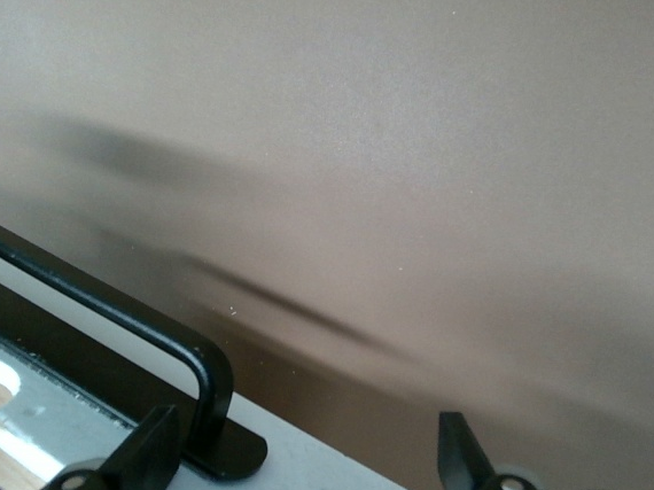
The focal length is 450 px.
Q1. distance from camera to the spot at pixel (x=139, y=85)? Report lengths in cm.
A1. About 33.0 cm.

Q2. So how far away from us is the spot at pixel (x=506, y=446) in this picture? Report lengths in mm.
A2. About 252 mm.

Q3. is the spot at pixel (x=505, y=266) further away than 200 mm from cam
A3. Yes.

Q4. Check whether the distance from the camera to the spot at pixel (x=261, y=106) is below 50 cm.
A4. Yes.

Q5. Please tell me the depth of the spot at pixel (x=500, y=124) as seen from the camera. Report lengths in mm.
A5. About 243 mm.

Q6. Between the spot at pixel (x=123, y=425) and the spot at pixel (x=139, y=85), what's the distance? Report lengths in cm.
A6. About 26.0 cm.

